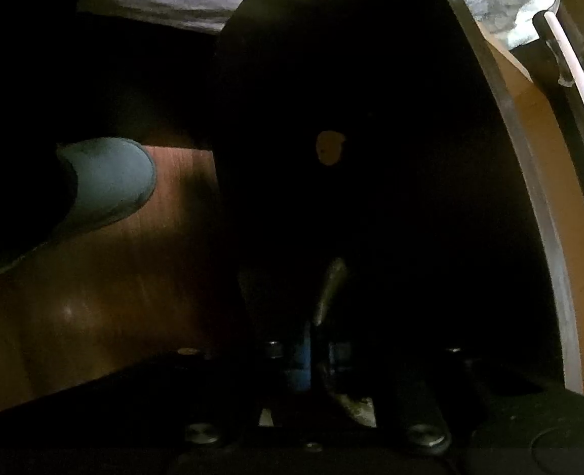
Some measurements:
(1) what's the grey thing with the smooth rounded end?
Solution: It looks like the toe of a slipper or shoe.
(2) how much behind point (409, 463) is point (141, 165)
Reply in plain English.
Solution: Around 14 inches, I think.
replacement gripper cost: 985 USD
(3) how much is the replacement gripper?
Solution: 985 USD
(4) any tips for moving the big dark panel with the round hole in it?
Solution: Go slowly and keep the gripper clear of its edges so it doesn't knock or scrape them.
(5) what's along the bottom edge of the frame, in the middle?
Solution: dark gripper parts
